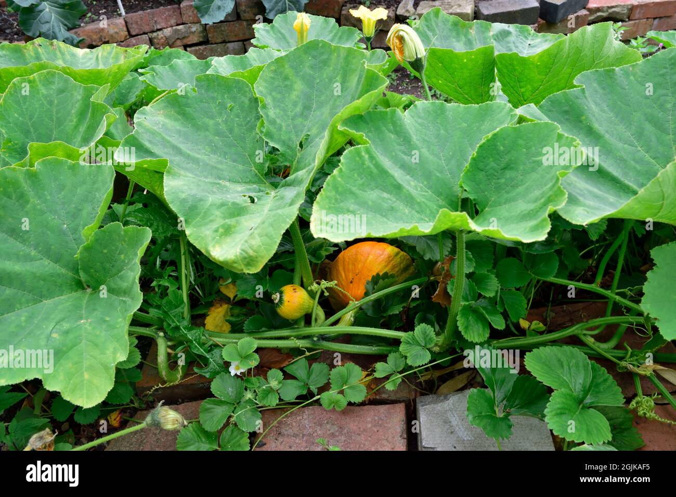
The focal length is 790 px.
the spot at 451,417 → the orange pumpkin near 365,269 length	0.25 m
measured depth of the spot at 451,417	1.01 m
distance camera to the green vine stem near 311,333	1.07 m
viewer distance to the orange pumpkin	1.14 m
lens-to-red brick near 336,428 distance	1.02 m
depth at the green leaf with veins near 444,173	0.94 m
the spot at 106,338 or the large green pumpkin leaf near 237,149 in front	The spot at 106,338
